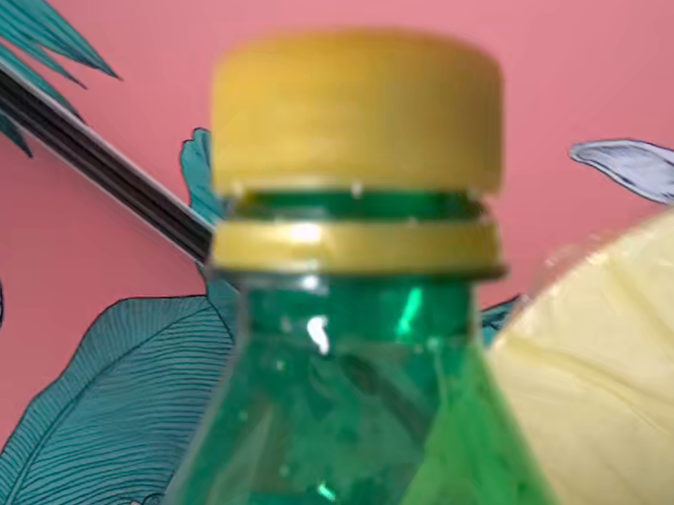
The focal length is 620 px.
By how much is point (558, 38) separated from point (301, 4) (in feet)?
0.662

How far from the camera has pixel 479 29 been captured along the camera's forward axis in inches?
18.11

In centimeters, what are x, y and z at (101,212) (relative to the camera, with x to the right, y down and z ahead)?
(-28.9, -4.0, 78.6)

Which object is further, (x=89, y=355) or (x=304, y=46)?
(x=89, y=355)

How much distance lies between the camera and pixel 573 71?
445 mm

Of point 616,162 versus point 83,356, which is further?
point 83,356

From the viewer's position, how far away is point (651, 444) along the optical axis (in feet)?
1.152

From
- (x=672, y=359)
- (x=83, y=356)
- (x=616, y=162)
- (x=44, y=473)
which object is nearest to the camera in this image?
(x=672, y=359)

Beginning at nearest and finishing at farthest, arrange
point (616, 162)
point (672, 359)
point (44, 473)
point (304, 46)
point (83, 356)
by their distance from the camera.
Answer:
point (304, 46) < point (672, 359) < point (616, 162) < point (44, 473) < point (83, 356)

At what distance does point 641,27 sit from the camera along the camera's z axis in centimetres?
40.4

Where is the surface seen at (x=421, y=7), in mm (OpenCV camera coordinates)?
(62, -159, 471)

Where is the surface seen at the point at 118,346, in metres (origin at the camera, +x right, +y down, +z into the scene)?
(-0.259, 0.109, 0.738)

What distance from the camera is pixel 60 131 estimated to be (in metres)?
0.776

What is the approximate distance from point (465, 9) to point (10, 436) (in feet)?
1.932

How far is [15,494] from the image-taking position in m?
0.636

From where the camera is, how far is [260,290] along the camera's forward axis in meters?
0.066

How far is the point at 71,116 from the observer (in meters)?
0.775

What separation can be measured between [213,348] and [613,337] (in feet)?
1.838

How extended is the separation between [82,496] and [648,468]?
579 mm

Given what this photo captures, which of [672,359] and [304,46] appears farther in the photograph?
[672,359]

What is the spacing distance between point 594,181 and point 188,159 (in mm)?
450

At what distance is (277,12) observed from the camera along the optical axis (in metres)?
0.537

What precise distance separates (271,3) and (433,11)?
0.461ft
